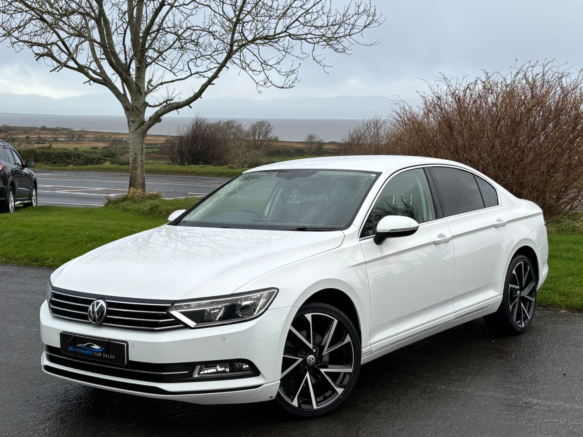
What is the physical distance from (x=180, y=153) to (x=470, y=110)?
96.2 feet

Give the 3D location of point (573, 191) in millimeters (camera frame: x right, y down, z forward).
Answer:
(5713, -544, 13422)

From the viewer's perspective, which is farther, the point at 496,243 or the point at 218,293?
the point at 496,243

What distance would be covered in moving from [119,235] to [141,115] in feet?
21.4

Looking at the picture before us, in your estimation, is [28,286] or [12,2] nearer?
[28,286]

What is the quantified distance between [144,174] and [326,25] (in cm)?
636

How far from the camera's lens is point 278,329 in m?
3.83

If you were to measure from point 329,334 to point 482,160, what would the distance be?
32.3ft

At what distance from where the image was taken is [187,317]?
3701mm

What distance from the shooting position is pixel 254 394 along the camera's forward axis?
3.80 m

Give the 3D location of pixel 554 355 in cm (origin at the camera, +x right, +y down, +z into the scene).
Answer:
(218, 114, 549)

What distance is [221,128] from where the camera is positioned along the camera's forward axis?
41.4 metres

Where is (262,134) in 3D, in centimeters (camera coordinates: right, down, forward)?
(-189, -549, 4319)

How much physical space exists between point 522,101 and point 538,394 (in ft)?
30.0

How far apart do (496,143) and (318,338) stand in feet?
31.9

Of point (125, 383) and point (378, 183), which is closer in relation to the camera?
point (125, 383)

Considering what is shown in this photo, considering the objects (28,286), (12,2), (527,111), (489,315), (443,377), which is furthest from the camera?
(12,2)

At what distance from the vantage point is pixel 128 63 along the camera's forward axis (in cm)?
1644

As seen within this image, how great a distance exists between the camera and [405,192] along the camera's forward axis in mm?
5215

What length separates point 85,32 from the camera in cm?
1555

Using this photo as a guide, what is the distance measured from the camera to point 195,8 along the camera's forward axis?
52.0 feet

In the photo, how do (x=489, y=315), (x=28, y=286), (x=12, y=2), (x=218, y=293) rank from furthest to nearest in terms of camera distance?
1. (x=12, y=2)
2. (x=28, y=286)
3. (x=489, y=315)
4. (x=218, y=293)

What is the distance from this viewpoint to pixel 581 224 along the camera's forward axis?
1255 cm
